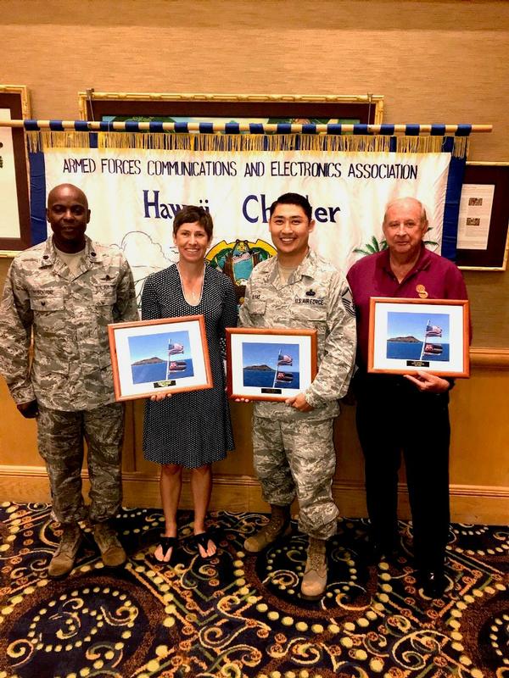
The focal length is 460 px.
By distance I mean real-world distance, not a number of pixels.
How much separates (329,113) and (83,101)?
3.96 feet

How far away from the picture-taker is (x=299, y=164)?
227 cm

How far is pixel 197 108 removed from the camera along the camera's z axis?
227cm

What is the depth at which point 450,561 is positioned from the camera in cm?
228

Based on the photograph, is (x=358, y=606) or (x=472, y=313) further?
(x=472, y=313)

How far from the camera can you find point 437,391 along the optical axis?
1.86 metres

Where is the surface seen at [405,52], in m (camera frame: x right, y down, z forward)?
(0.71, -1.35, 2.18)

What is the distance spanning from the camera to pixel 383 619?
1.91 m

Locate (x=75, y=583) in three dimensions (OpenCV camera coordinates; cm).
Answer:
(-81, 111, 209)

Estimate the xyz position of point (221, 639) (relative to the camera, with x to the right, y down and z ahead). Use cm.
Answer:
(-13, 117, 180)

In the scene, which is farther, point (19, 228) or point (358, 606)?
point (19, 228)

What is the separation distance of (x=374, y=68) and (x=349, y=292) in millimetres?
1139

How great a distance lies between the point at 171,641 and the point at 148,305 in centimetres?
135

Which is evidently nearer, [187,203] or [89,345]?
[89,345]

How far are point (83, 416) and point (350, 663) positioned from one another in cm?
146

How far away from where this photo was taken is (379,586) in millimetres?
2092

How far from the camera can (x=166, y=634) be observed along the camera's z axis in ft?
5.98

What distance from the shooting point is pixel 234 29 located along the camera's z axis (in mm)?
2195

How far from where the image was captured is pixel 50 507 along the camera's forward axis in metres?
2.70

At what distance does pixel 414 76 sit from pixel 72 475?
8.10 feet

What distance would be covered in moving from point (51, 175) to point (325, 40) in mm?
1485
